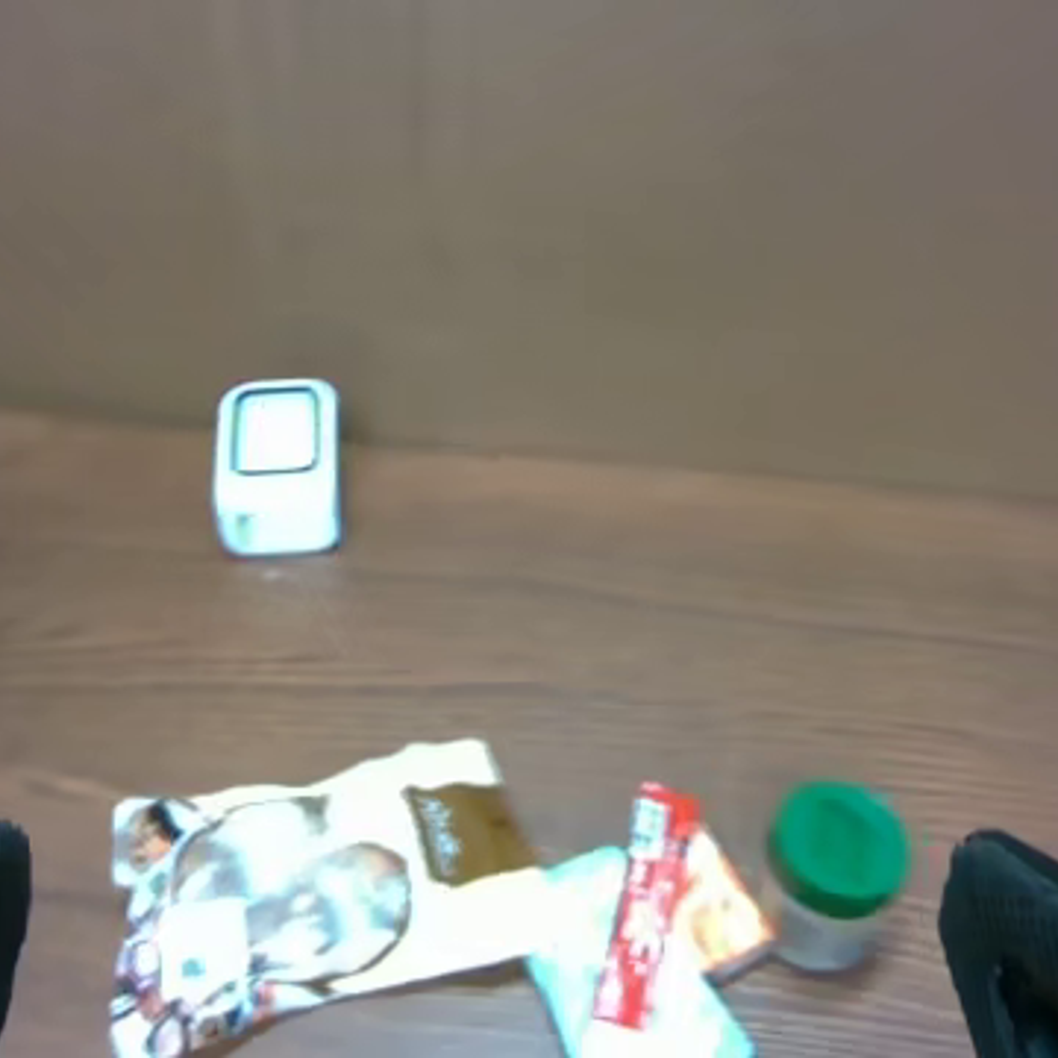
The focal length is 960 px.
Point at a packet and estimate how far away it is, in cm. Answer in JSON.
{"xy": [345, 886], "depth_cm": 51.9}
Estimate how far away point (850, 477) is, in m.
0.799
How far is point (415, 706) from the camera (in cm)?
64.1
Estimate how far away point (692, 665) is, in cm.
66.0
